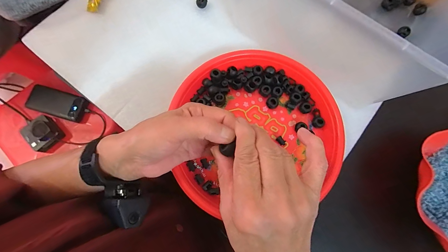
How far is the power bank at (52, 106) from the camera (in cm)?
61.6
